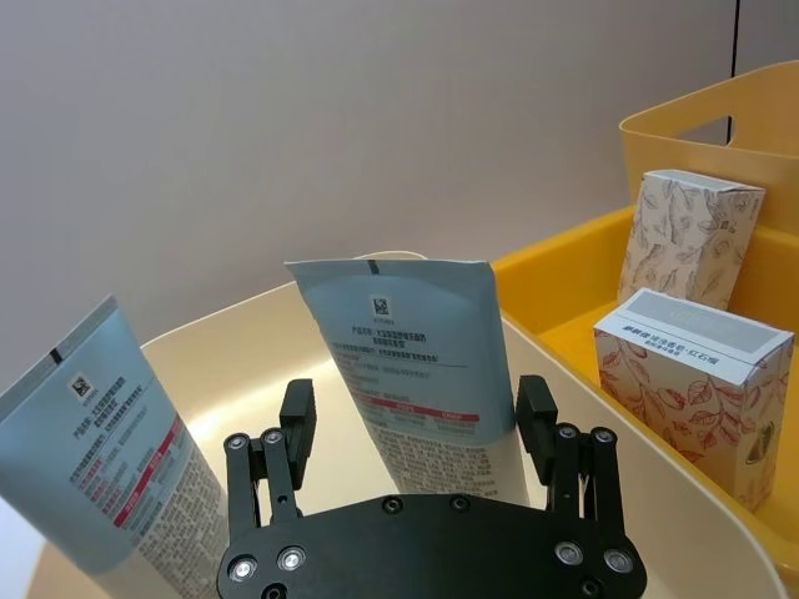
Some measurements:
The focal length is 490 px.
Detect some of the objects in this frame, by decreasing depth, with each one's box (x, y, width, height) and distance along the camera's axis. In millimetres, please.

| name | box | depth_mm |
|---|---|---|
| cream plastic bin | [29, 285, 758, 314] | 399 |
| yellow plastic bin | [494, 61, 305, 536] | 365 |
| floral cardboard box | [619, 170, 146, 139] | 300 |
| floral cardboard box | [594, 290, 199, 219] | 177 |
| light blue tube | [0, 298, 226, 301] | 159 |

